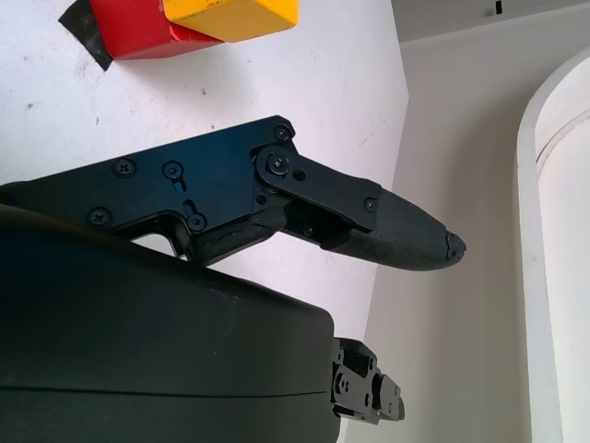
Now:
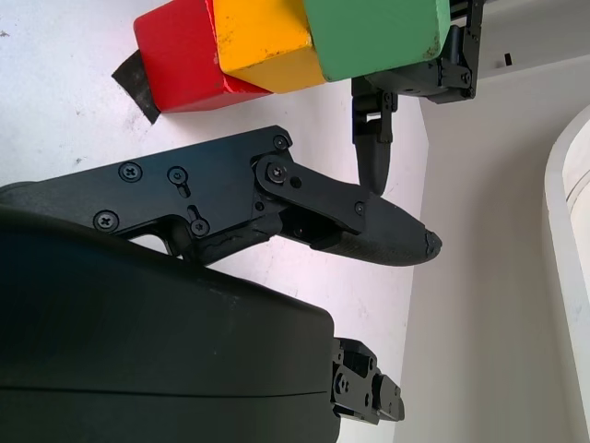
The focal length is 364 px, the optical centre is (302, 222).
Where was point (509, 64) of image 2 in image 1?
[499, 12]
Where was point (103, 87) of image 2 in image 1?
[50, 32]
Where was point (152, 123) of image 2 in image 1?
[105, 70]
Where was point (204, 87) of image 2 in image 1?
[152, 34]
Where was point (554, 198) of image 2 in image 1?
[524, 157]
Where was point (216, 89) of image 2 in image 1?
[164, 37]
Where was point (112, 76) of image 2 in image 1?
[59, 20]
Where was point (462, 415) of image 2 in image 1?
[424, 353]
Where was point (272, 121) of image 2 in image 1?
[234, 70]
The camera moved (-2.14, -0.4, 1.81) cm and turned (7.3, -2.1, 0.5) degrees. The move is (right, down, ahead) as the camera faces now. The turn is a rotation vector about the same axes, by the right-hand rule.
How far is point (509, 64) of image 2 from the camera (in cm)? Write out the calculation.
Match in image 1: (499, 12)
Lens distortion: small
Corrected for the turn = (499, 12) rotated by (-7.3, 2.1, -0.5) degrees = (502, 65)
Parallax in x = 502 - 509 = -7 px, too small to triangulate
Depth ≈ 160.6 cm
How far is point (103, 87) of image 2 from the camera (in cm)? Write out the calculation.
Match in image 1: (50, 32)
Lens distortion: small
Corrected for the turn = (50, 32) rotated by (-7.3, 2.1, -0.5) degrees = (81, 93)
Parallax in x = 81 - 103 = -22 px
Pixels from centre = 81 - 302 = -221 px
Depth = (focal length * move right - pixels from centre * move ahead) / parallax = (364 * (-2.14) - (-221) * 1.81) / (-22) = (-778.96 - (-400.01)) / (-22) = -378.95 / (-22) = 17.2 cm
